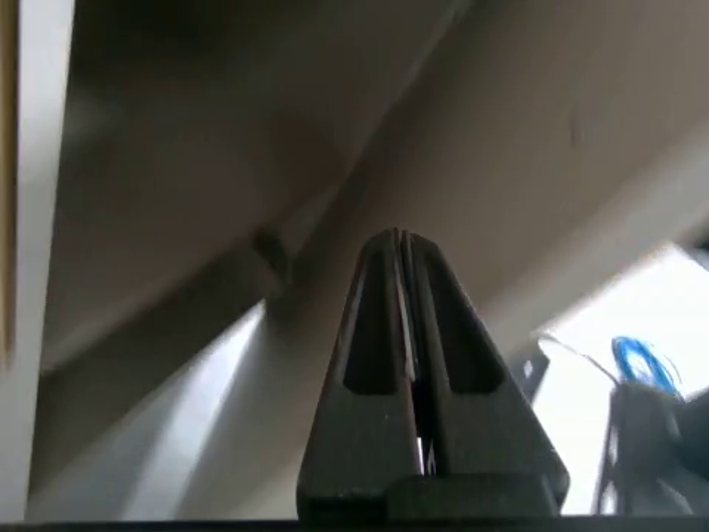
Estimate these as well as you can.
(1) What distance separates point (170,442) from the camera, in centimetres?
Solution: 66.2
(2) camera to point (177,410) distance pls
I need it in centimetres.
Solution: 68.8
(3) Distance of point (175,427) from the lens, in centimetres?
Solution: 67.5
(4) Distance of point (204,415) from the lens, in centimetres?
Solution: 70.7
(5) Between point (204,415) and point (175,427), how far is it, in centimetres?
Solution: 4.5
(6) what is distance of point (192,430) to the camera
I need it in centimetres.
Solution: 68.7
